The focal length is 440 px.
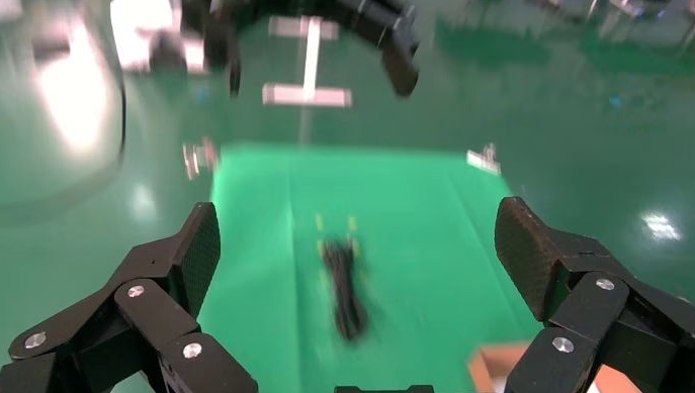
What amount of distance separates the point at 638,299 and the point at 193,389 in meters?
0.096

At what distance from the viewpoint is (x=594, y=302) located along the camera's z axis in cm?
9.5

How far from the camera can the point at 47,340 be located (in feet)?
0.278

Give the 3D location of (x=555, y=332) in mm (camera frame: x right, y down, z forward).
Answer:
(40, 26, 86)

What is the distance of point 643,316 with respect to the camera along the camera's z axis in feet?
0.328

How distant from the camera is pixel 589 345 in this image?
0.083m

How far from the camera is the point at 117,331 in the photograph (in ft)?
0.306

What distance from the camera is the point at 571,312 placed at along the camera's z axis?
9.2cm

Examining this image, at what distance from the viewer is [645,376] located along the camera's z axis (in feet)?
0.324

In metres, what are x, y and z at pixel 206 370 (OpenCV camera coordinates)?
(-0.025, 0.031, 0.077)

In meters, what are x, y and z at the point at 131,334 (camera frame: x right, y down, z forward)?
(-0.048, 0.031, 0.095)

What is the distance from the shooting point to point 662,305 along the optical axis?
0.098 meters

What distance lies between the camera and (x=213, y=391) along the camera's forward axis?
0.073 m
